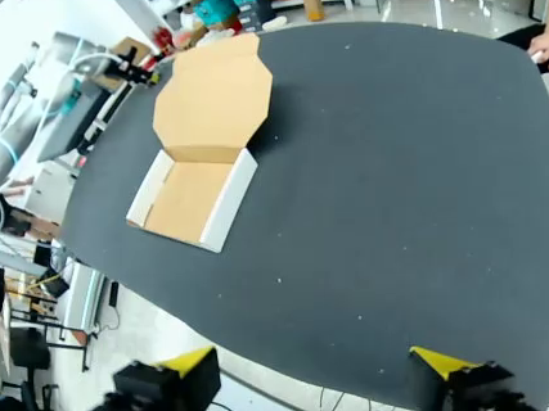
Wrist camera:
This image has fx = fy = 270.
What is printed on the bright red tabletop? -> The tabletop is dark grey, not red, with no visible print.
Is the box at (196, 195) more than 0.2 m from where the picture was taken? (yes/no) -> yes
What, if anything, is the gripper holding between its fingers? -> Nothing
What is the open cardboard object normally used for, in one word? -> Packaging
